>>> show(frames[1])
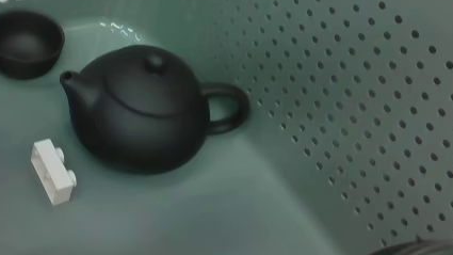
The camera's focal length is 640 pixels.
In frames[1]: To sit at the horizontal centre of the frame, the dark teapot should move right.
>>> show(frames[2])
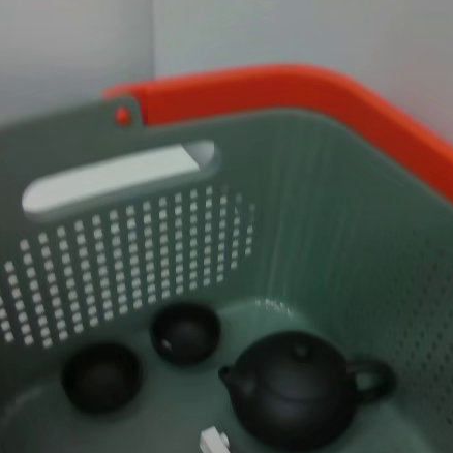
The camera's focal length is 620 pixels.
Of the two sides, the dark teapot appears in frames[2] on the right.
